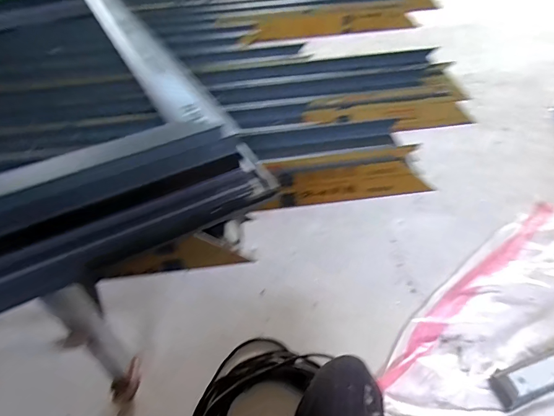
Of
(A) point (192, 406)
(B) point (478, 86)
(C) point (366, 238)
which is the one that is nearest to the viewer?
(A) point (192, 406)

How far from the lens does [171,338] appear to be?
3.921 feet

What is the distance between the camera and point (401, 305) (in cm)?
119.1

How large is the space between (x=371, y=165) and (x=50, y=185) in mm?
317

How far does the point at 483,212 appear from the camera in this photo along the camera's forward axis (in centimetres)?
141.9

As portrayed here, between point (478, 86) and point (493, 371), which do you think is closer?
point (493, 371)

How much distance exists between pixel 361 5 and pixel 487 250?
92.9cm

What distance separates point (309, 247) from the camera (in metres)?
1.362

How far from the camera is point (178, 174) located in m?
0.340

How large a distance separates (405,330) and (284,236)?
20.63 inches

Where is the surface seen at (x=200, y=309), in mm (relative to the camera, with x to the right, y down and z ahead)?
(-242, 326, 1243)

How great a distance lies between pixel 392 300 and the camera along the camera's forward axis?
1.208 m

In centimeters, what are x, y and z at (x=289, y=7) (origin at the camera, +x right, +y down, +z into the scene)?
(3.4, -51.9, 97.0)

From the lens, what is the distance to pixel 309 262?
1.306 m

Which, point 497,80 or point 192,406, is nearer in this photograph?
point 192,406

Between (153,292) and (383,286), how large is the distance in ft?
2.453

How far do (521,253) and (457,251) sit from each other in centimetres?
21.9

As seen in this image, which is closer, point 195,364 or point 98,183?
point 98,183

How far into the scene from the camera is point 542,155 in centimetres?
160.6

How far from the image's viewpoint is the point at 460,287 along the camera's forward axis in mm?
1201

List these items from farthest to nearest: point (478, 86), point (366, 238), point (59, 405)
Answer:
point (478, 86) → point (366, 238) → point (59, 405)

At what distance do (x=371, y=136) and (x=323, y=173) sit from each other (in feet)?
0.358

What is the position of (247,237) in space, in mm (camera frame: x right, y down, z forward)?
(-101, 106, 1366)
